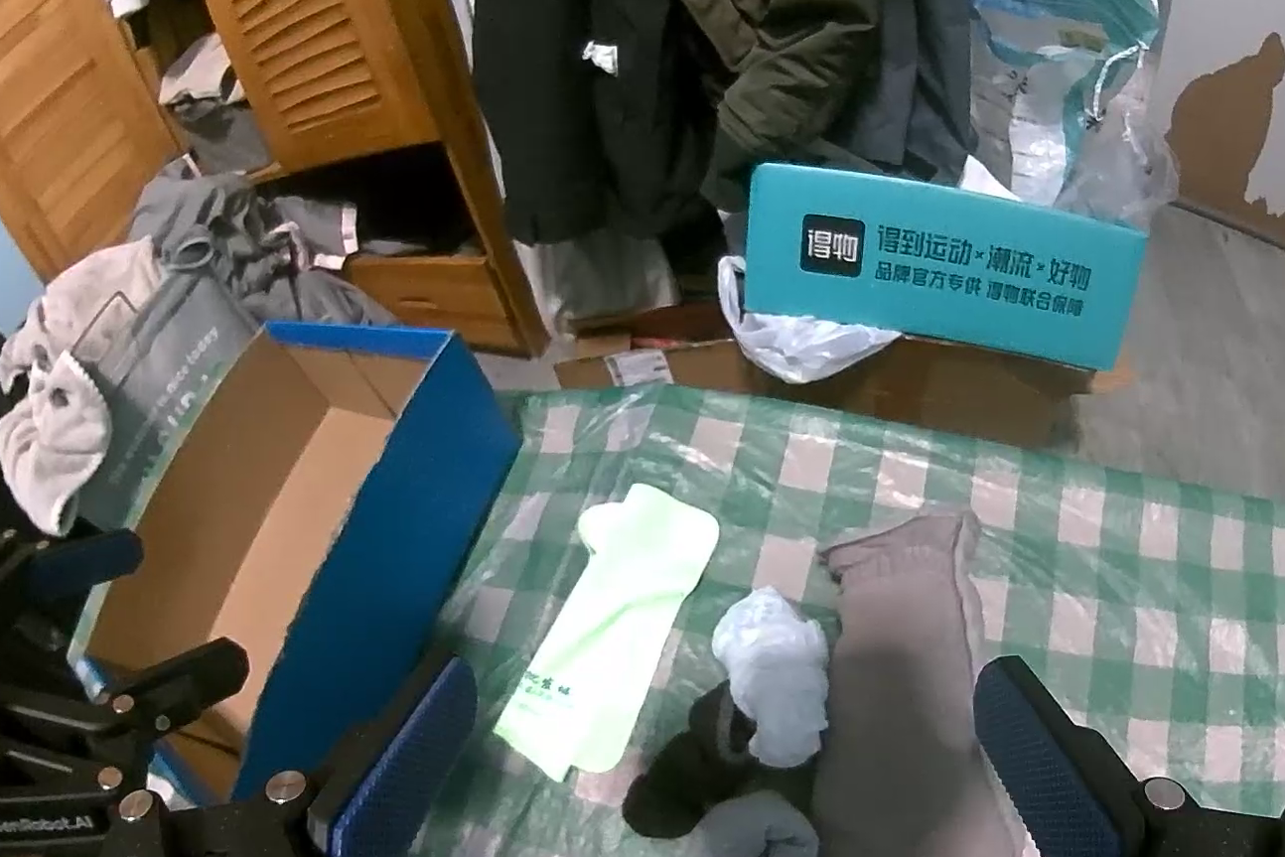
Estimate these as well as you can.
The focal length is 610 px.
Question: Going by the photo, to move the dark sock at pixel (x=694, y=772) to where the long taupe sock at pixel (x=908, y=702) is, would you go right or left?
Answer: right

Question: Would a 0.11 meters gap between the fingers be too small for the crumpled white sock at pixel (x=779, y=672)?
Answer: no

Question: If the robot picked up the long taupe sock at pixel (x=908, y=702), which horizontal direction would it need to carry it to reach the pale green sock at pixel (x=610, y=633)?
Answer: left

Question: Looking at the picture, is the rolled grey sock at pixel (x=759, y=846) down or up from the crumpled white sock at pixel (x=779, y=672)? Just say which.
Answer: down

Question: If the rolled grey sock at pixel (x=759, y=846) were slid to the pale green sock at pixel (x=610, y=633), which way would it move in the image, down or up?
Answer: up

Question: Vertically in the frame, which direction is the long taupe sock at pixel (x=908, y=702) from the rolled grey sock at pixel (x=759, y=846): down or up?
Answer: up

